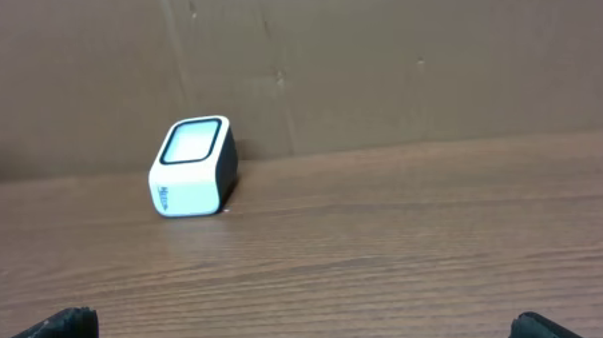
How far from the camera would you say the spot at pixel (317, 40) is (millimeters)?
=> Close to 583 millimeters.
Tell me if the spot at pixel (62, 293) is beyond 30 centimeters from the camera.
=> yes
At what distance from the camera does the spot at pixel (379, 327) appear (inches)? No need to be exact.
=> 13 inches, roughly.
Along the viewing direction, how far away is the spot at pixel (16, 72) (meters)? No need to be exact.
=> Estimated at 0.70 meters.
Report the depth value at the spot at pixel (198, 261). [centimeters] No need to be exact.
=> Estimated at 45 centimeters.
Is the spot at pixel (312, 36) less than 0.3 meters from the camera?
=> no
